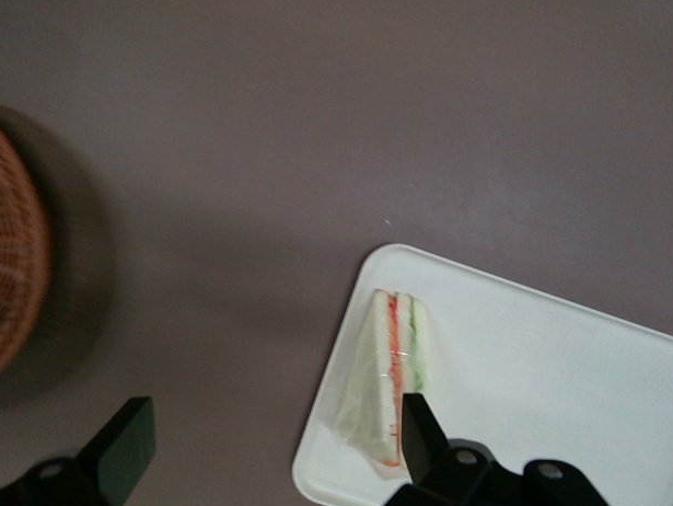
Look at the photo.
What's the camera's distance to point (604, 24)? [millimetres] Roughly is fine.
378 mm
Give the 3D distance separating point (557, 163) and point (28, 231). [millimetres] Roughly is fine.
463 mm
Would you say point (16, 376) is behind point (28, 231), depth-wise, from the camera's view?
Yes
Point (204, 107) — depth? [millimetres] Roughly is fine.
390 mm
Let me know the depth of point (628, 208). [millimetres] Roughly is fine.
391 mm
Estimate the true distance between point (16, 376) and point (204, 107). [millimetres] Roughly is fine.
318 mm
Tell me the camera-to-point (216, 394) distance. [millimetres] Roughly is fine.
414 mm
